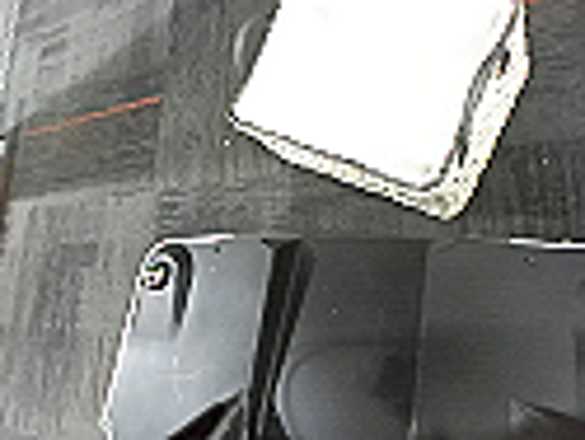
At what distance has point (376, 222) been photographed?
0.725m

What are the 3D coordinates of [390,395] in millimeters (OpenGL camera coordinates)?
(101, -180, -413)

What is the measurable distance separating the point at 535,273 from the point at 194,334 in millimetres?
394

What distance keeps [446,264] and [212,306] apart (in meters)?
0.291

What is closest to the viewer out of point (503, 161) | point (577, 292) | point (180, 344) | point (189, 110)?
point (577, 292)

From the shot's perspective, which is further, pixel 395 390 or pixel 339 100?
pixel 339 100

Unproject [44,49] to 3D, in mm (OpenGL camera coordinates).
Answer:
(-833, 575, -1413)

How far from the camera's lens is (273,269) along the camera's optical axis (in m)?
0.503

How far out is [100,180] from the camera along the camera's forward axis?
1140 millimetres

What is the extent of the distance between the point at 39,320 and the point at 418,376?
113.9 cm

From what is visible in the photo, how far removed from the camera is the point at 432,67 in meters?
0.543

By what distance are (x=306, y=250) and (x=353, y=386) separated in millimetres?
178

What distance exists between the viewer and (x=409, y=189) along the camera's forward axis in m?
0.538

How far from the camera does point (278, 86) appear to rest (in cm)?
67.3

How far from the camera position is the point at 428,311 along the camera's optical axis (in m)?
0.387

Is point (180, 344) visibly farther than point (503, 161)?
No

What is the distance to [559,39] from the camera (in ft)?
2.060

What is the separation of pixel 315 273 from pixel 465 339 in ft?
0.660

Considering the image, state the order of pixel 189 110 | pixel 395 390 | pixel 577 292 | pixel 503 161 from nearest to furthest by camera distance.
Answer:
pixel 577 292 < pixel 395 390 < pixel 503 161 < pixel 189 110

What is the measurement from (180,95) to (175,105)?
0.026 m

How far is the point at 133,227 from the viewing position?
1.040 meters

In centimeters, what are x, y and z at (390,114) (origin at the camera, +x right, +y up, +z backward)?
(13.6, 14.6, -56.1)

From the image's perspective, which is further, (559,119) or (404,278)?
(559,119)
